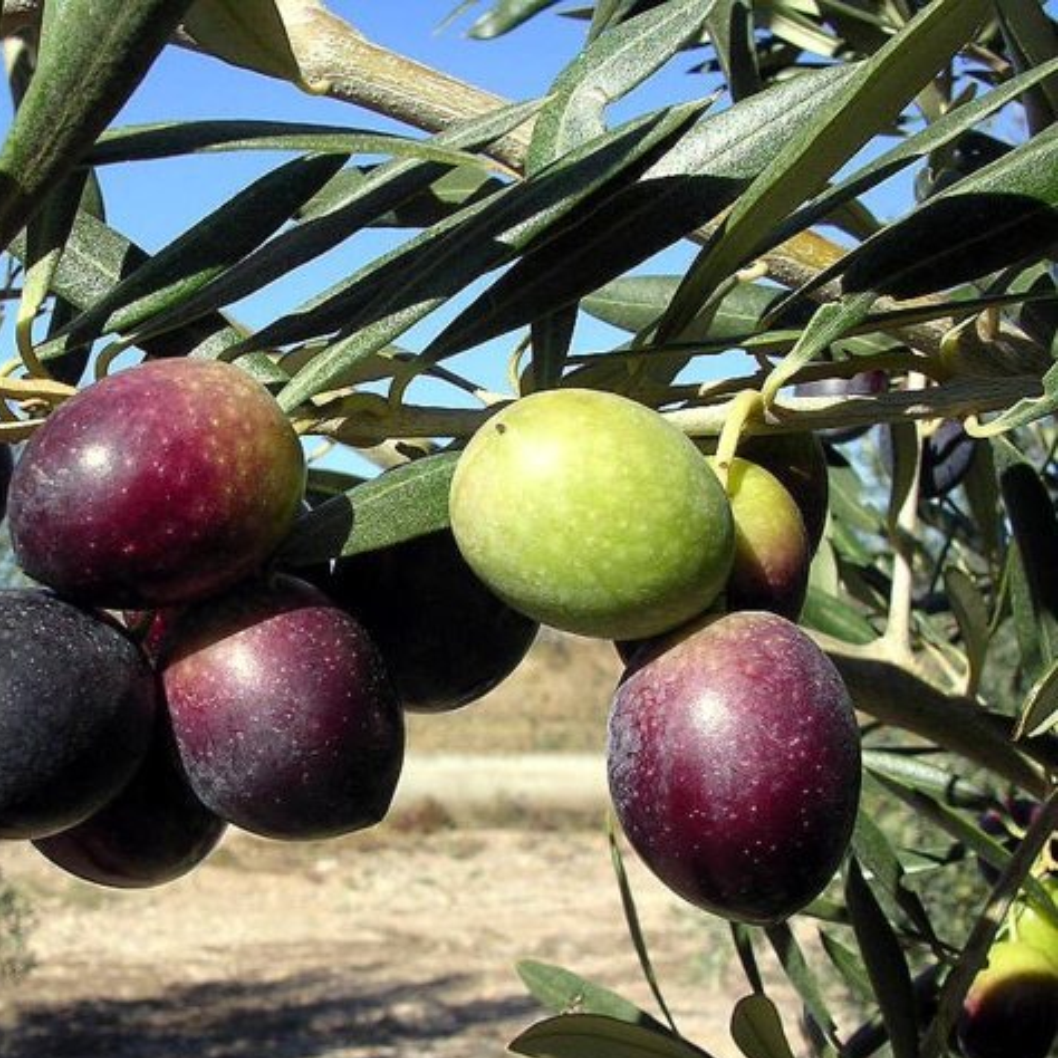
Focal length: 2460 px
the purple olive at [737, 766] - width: 2.0 cm
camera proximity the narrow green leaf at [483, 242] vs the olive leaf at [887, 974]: the narrow green leaf
